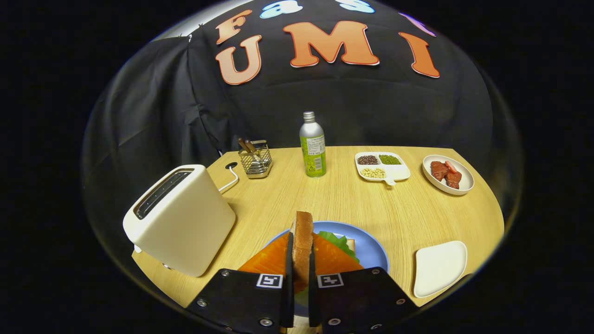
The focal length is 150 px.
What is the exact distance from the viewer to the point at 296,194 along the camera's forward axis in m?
0.38

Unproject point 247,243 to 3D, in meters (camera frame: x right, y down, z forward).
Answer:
(-0.106, 0.159, 0.255)

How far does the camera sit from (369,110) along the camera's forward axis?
0.53 m

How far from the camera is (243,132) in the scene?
0.81 metres

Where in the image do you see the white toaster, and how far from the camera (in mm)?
[181,218], 160 mm

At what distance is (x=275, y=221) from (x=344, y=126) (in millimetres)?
518

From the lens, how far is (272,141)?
0.78 meters

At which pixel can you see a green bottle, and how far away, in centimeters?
(312, 151), 38.5 centimeters

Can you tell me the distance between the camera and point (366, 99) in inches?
19.84

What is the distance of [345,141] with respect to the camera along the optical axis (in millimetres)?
651

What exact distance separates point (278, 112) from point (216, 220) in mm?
599

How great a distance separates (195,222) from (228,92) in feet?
2.57

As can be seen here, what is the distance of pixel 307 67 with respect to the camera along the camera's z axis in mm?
469

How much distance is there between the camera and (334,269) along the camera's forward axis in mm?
77

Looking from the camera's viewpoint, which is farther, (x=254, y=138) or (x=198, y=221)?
(x=254, y=138)

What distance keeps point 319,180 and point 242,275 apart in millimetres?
375

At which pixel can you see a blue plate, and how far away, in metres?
(373,253), 0.194 metres

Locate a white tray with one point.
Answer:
(438, 266)

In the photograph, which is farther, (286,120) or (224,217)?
(286,120)

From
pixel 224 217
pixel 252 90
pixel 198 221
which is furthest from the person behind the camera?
pixel 252 90

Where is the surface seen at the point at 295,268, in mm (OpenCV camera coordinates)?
(-4, 76, 86)
